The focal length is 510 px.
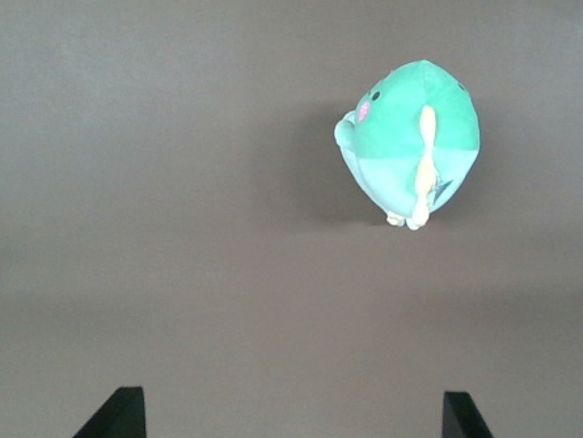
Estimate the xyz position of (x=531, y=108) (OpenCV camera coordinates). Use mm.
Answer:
(263, -122, 534)

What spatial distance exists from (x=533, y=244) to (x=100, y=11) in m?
0.544

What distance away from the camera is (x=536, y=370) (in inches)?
23.02

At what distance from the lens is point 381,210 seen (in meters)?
0.568

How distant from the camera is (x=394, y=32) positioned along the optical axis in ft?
1.752

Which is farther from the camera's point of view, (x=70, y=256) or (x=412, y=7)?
(x=70, y=256)

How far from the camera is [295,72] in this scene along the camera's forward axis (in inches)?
21.69

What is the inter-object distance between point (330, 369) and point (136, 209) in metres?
0.294

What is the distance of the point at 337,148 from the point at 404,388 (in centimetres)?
29.9

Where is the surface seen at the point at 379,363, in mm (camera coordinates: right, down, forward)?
(106, 173, 601)

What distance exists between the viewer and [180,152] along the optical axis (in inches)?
22.74

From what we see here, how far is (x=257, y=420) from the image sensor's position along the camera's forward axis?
0.628 metres

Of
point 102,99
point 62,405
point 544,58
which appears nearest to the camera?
point 544,58

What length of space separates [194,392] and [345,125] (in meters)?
0.378

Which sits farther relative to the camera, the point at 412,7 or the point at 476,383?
the point at 476,383

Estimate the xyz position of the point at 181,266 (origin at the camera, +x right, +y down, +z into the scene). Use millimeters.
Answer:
(-127, 55, 601)

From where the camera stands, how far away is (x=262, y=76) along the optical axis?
55.5cm

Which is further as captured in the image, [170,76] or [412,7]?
[170,76]

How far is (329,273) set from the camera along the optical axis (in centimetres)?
58.7

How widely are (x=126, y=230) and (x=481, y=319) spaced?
42.6 cm

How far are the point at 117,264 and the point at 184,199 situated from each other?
4.41 inches

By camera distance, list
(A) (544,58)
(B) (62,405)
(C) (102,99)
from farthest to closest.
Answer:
(B) (62,405) → (C) (102,99) → (A) (544,58)

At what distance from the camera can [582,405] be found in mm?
587
